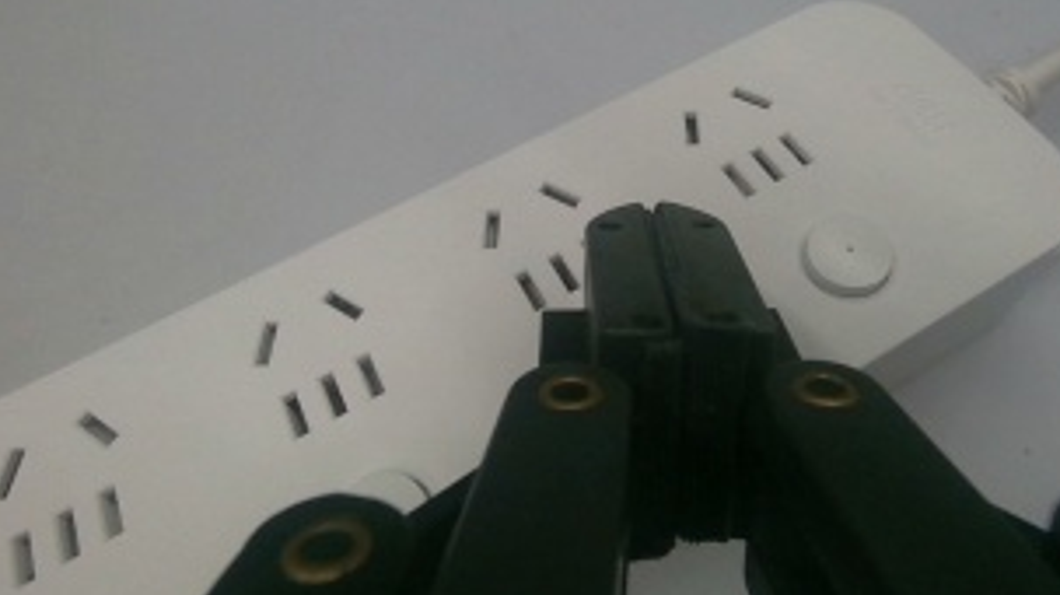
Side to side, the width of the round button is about 1.4 cm.
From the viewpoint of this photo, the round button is 12.5 cm away.
